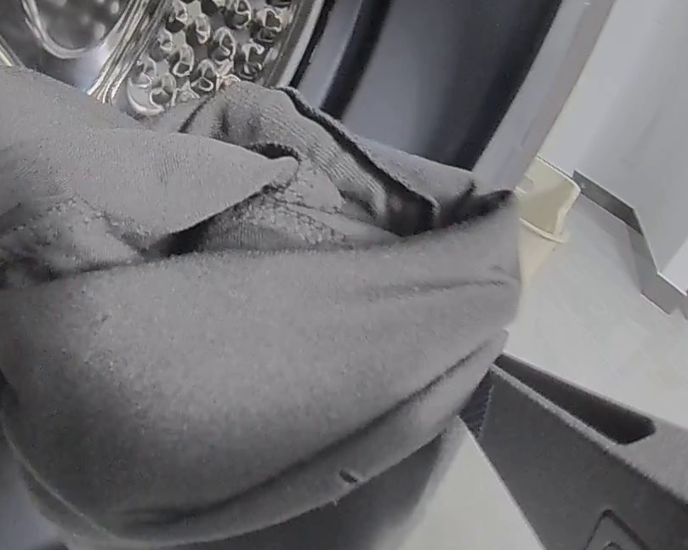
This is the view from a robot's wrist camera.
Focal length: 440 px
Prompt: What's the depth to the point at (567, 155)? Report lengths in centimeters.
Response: 223.2 cm

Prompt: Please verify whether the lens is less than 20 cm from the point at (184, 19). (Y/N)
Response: N

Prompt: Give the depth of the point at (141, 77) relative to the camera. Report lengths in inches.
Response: 12.4 in

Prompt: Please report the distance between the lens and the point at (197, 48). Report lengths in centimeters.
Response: 29.1 cm

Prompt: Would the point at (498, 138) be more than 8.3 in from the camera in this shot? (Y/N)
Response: N

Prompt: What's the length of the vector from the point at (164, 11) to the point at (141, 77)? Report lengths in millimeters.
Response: 61 mm

